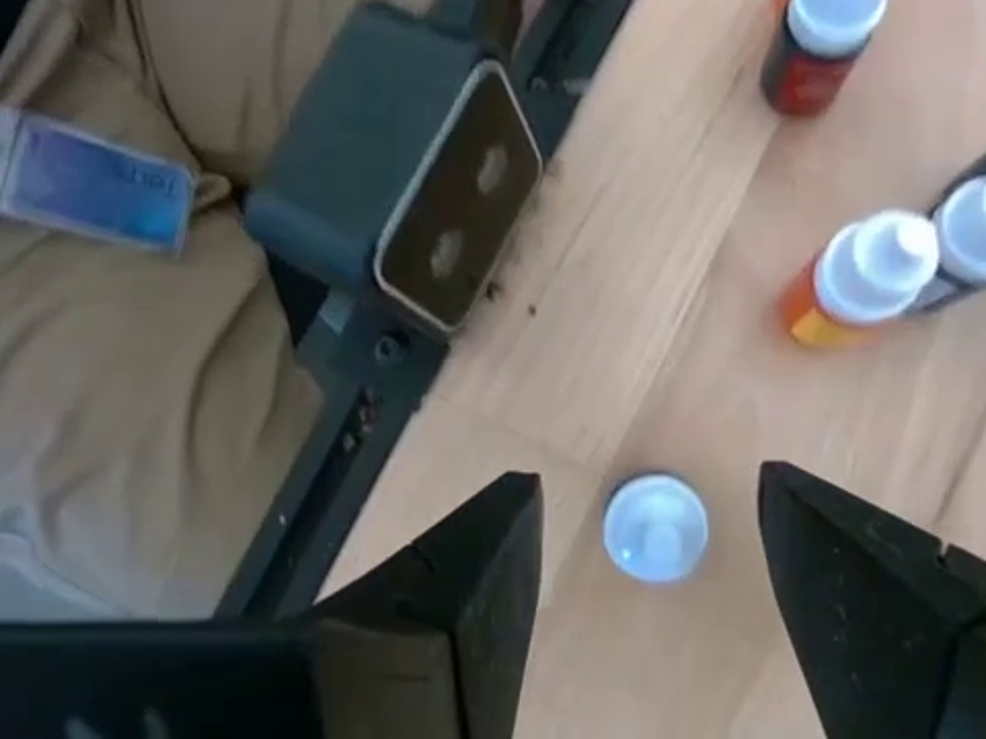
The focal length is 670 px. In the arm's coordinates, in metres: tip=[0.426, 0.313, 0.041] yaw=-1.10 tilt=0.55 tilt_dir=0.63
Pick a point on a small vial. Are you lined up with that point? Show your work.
Small vial: pixel (656, 520)
Going straight down, the gripper lands at: (652, 486)
Gap right in the image ≈ 0.000 m
Gap up in the image ≈ -0.006 m
Image right, in the arm's axes = (cos(yaw), sin(yaw)) = (cos(-1.10), sin(-1.10)) = (0.454, -0.891)
Image up, in the arm's axes = (-sin(yaw), cos(yaw)) = (0.891, 0.454)
Move = gap right × image right + gap up × image up = 0.000 × (0.454, -0.891) + (-0.006) × (0.891, 0.454) = (-0.005, -0.003) m
New position = tip + move = (0.426, 0.313) + (-0.005, -0.003) = (0.421, 0.310) m
Length of the move = √((-0.005)² + (-0.003)²) = 0.006 m
Lined up (within 0.02 m)? 0.006 < 0.02, so yes
